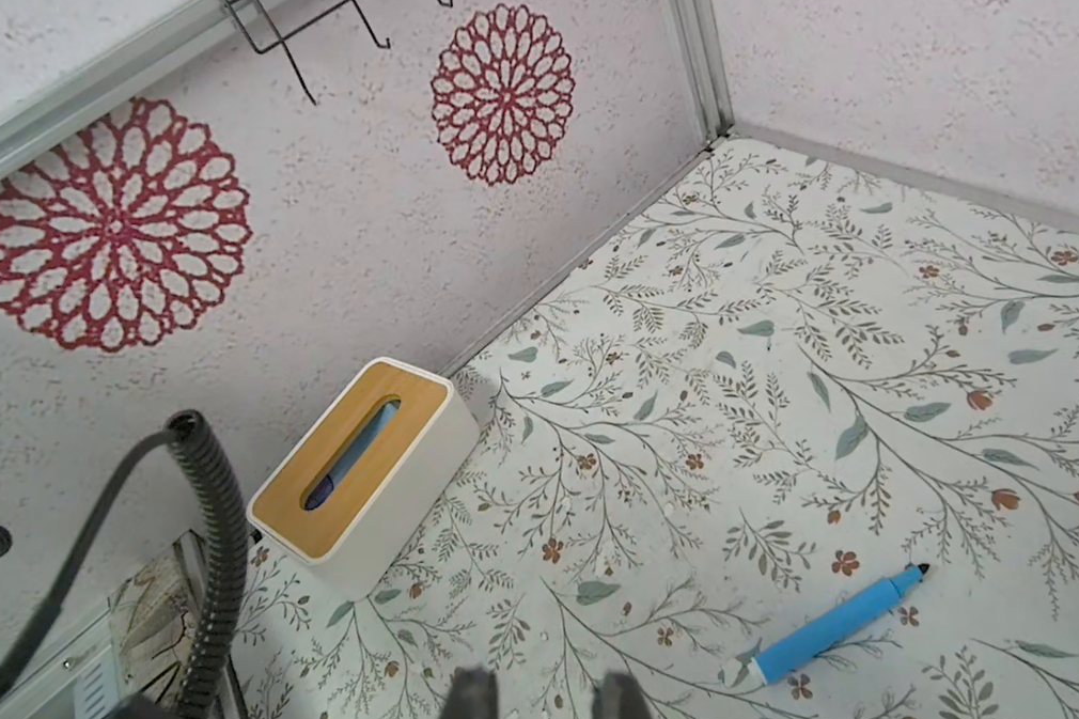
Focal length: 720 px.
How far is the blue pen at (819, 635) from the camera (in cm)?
42.5
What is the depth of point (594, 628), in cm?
49.1
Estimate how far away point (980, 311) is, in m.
0.549
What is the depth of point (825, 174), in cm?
72.6
